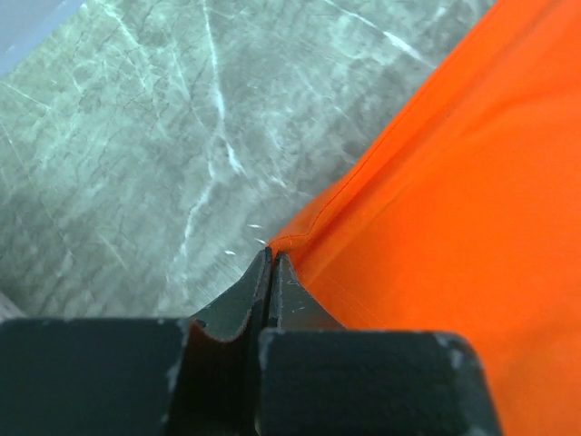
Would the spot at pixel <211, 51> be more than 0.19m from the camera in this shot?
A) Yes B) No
A
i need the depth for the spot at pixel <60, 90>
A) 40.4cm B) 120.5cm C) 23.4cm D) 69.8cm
C
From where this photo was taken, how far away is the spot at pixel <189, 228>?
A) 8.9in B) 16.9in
A
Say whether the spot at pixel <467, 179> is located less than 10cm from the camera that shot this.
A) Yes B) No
B
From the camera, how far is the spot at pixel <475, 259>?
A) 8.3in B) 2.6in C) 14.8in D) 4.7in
A
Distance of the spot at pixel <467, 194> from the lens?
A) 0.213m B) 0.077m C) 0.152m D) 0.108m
A
